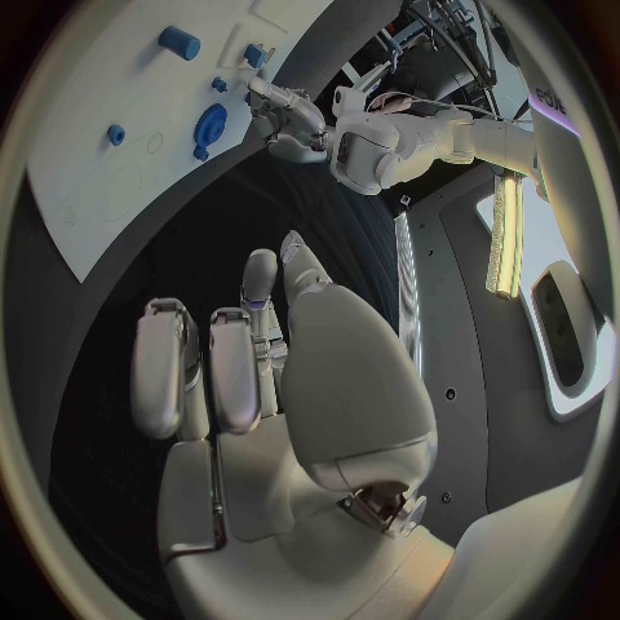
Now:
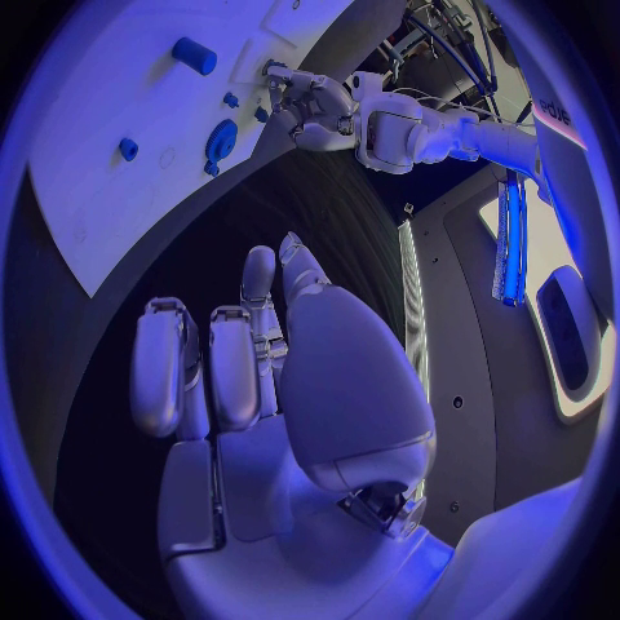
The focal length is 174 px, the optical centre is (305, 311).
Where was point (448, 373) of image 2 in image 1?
[442, 366]
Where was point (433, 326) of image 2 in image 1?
[427, 318]
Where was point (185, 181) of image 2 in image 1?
[174, 165]
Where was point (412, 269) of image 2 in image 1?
[407, 259]
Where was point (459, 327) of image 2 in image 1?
[453, 320]
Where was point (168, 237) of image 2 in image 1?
[158, 222]
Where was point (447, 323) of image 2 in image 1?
[441, 316]
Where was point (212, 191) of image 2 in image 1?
[202, 176]
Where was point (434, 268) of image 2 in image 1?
[429, 260]
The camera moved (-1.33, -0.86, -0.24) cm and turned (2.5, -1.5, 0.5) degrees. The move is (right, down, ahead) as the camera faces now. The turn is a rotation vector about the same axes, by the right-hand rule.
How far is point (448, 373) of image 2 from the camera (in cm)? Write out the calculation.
In image 1: (442, 366)
Lens distortion: too large to triangulate
Depth by eye ≈ 114.6 cm
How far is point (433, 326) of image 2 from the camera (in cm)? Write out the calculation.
In image 1: (427, 318)
Lens distortion: too large to triangulate
Depth by eye ≈ 148.8 cm
